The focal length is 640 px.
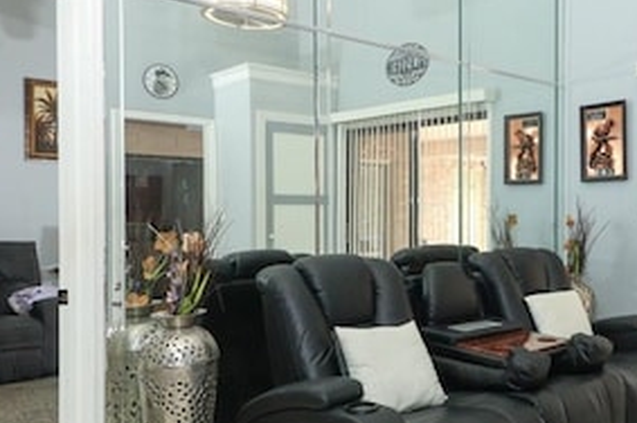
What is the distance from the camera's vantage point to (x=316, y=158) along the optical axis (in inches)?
148

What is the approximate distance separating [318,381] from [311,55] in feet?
6.47

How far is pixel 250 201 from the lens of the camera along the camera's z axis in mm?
3594

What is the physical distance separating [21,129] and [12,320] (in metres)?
1.89

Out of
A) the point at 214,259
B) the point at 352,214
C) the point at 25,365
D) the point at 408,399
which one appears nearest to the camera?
the point at 408,399

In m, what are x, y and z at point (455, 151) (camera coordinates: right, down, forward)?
(0.99, -0.43, 4.50)

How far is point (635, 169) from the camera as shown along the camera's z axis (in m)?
4.24

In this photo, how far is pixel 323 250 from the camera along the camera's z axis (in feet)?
12.3

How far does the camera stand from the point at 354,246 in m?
3.99

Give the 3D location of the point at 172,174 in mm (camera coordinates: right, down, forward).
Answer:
(-648, -174, 3276)

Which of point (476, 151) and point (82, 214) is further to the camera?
point (476, 151)

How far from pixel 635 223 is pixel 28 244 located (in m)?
5.19

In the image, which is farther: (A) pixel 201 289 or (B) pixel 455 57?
(B) pixel 455 57

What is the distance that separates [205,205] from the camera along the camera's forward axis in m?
3.40

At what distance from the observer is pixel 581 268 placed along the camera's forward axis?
14.4 feet

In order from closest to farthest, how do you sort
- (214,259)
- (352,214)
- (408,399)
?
(408,399), (214,259), (352,214)

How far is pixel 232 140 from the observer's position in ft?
11.7

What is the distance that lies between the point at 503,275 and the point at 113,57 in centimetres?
221

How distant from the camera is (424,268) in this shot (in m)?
3.78

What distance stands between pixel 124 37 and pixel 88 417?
1597 millimetres

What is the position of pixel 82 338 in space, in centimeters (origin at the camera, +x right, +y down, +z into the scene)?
(-89, 51, 283)

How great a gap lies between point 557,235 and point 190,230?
9.45ft

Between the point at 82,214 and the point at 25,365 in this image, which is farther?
the point at 25,365
